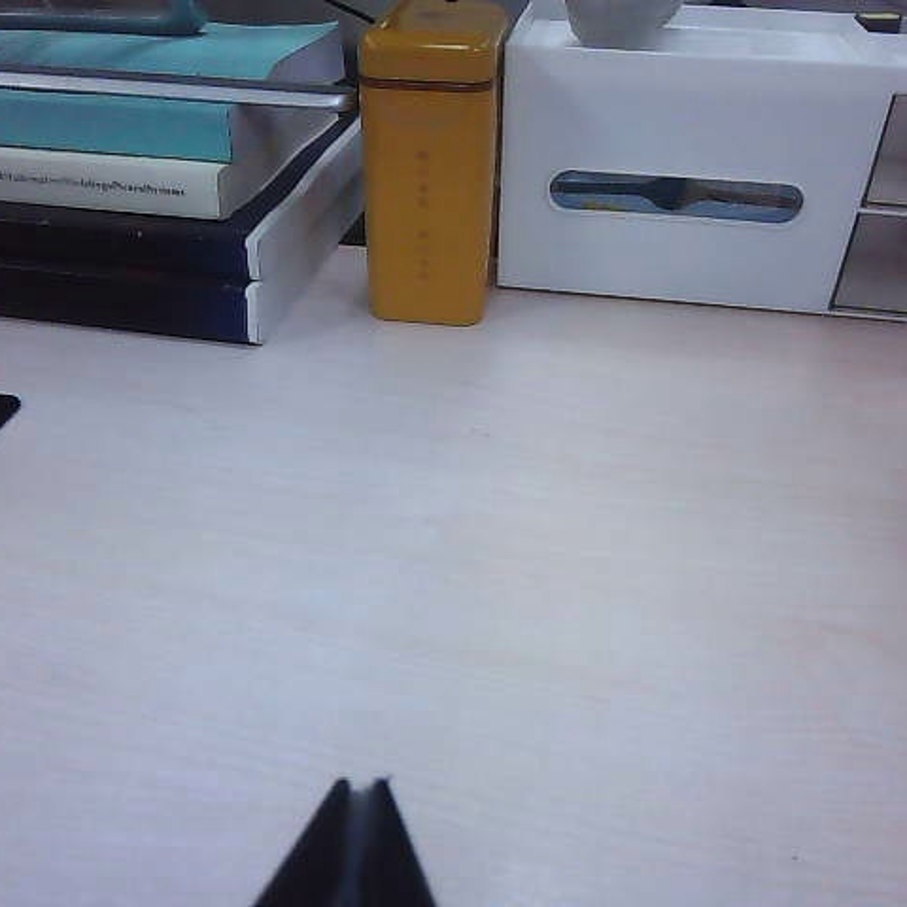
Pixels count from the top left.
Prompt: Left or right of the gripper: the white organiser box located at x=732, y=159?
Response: Right

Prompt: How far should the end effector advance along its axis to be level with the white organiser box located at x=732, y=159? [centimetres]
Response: 36.0 centimetres

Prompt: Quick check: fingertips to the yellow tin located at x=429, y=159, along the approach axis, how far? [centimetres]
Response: 34.0 centimetres

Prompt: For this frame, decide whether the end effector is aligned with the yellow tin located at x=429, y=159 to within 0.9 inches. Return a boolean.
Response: True

